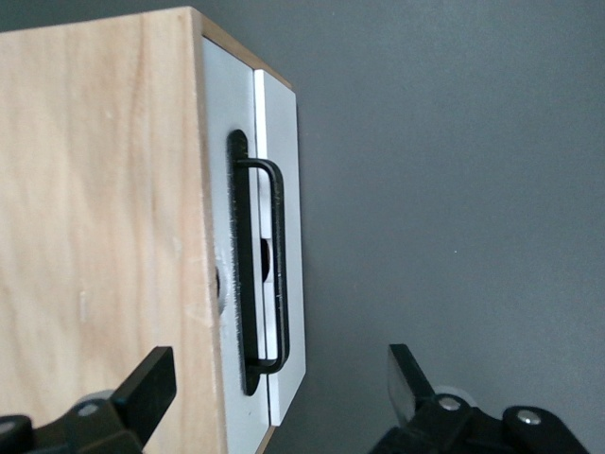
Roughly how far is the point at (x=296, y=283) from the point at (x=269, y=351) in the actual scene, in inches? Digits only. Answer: 4.4
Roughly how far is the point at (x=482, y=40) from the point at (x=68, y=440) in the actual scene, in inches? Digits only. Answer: 16.8
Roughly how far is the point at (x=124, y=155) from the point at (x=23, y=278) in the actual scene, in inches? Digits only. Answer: 5.2
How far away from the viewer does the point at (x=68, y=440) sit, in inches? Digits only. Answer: 3.7
